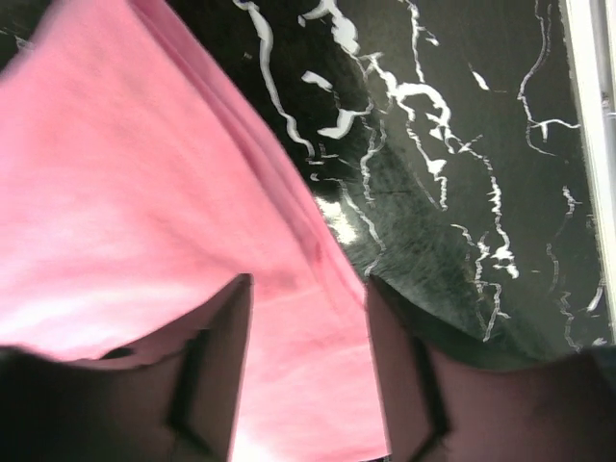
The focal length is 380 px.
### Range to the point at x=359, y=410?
I'd estimate 26.1 cm.

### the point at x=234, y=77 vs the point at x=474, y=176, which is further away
The point at x=474, y=176, it's more distant.

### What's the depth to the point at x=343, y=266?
19.6 cm, roughly.

